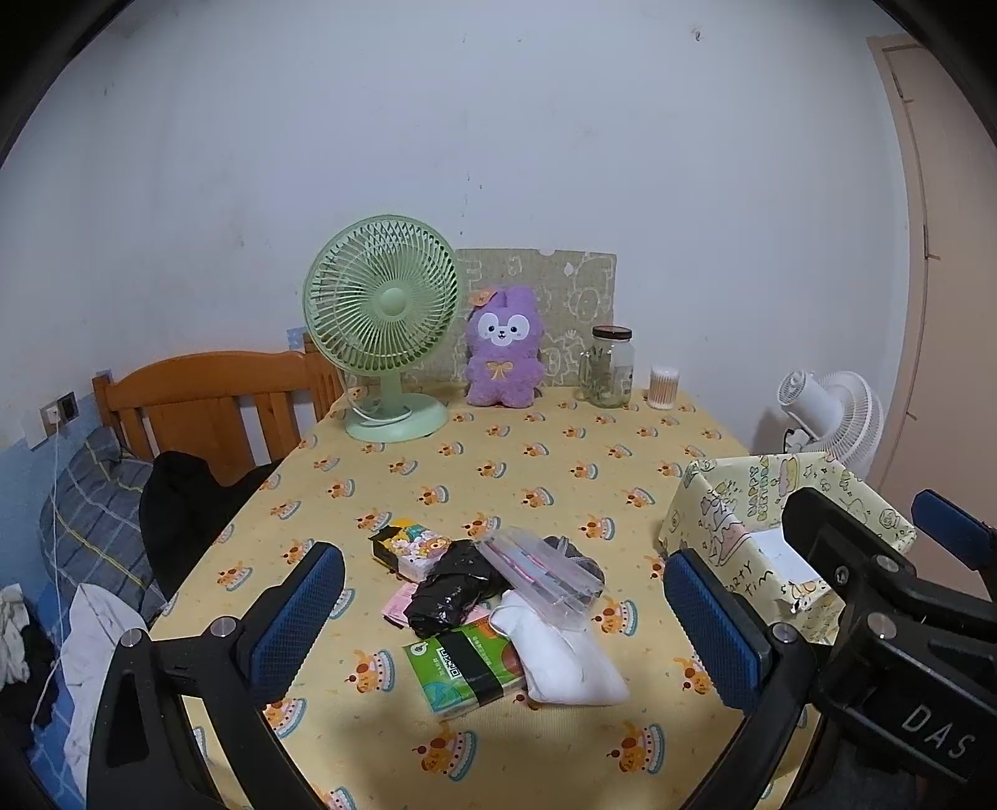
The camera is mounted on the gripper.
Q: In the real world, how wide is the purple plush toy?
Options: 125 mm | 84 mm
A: 125 mm
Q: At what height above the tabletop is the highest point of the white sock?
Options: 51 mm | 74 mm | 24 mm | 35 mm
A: 51 mm
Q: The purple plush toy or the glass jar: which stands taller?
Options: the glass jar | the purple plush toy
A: the purple plush toy
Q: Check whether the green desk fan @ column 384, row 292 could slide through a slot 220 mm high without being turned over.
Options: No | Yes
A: No
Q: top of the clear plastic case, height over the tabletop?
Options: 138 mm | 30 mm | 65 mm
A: 65 mm
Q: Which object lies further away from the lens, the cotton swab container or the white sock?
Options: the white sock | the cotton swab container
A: the cotton swab container
